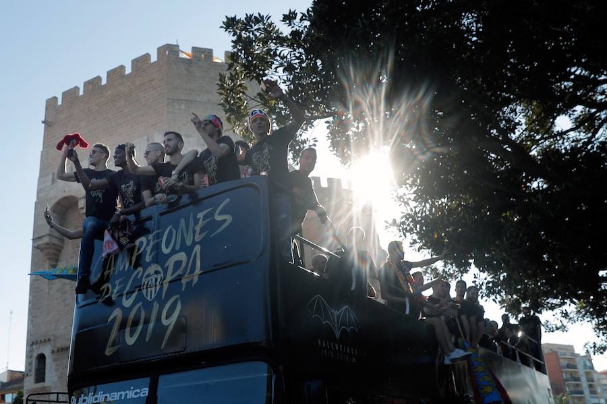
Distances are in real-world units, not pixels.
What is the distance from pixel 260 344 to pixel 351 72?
5.46 meters

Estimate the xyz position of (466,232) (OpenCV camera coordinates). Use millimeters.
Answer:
(2367, 441, 8875)

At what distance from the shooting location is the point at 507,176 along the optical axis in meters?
9.23

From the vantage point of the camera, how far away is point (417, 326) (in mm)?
5996

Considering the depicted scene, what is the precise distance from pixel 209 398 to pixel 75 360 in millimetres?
1471

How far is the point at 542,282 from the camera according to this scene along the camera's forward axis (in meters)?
8.93

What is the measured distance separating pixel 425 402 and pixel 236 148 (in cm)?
300

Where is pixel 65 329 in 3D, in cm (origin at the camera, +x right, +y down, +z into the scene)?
(-1077, 576, 2758)

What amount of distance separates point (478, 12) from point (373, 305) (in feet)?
16.0

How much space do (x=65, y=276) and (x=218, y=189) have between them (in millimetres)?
15693

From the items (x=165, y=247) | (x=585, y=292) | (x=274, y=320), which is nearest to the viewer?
(x=274, y=320)

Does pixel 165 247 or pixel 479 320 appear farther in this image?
pixel 479 320

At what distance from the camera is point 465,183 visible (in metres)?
9.27

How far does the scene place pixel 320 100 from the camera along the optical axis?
29.6 ft

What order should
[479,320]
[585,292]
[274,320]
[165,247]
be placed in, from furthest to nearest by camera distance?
[585,292] → [479,320] → [165,247] → [274,320]

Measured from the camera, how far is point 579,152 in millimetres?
8828

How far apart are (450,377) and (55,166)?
28.0 metres

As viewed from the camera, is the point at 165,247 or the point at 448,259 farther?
the point at 448,259

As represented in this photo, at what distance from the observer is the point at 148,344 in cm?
409

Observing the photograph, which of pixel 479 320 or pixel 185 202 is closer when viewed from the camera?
pixel 185 202

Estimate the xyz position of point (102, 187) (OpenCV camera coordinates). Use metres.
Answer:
(-1.72, -0.12, 5.23)

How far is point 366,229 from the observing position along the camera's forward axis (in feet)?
90.4

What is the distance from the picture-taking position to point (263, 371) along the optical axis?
3564 millimetres
